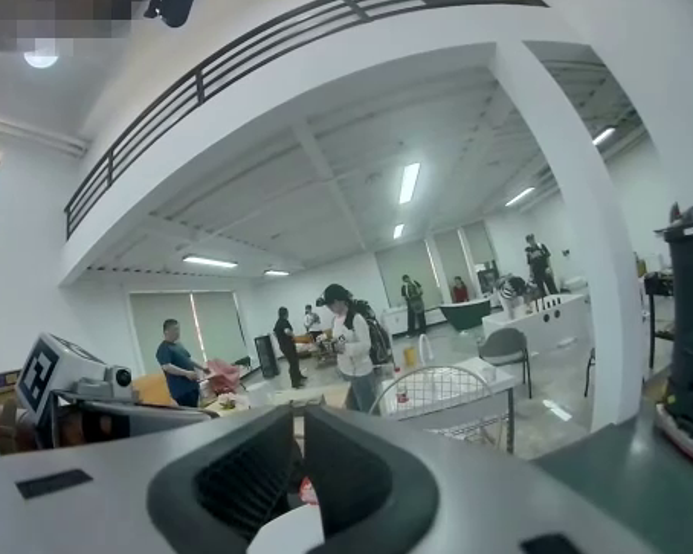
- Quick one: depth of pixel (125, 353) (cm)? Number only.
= 249.0
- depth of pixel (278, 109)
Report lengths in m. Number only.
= 1.201
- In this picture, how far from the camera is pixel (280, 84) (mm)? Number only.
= 1187
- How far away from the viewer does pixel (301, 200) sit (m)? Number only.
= 2.966
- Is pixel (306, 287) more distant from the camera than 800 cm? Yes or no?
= No
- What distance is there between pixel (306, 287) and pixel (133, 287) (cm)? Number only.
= 358.8
